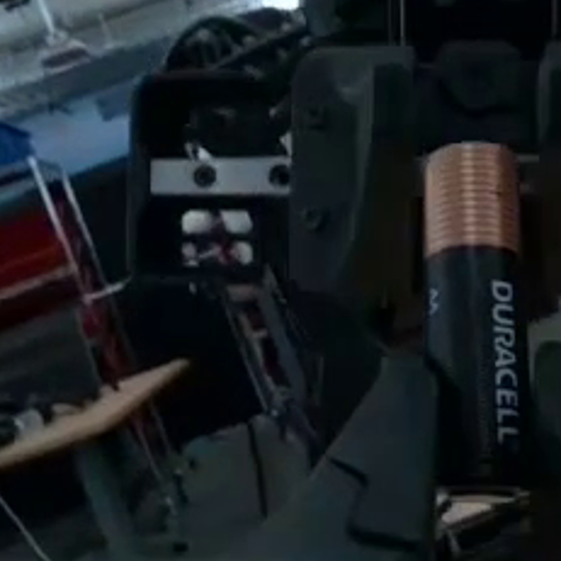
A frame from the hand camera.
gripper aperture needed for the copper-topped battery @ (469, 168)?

0.5 in

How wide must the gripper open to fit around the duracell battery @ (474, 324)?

0.5 in

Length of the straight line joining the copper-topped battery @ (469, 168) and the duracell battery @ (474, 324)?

0.9 in

